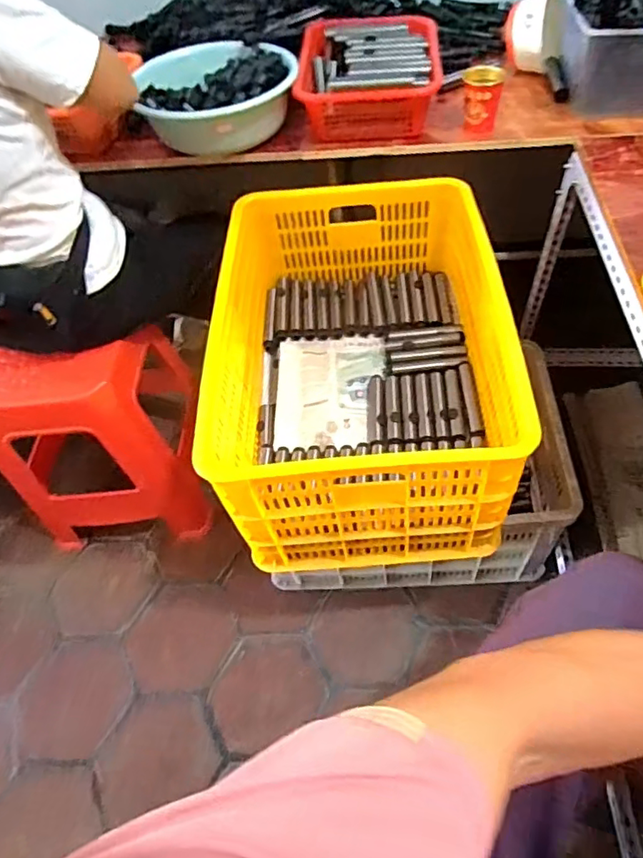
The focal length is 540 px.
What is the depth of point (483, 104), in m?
0.912
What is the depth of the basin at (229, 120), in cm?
99.2
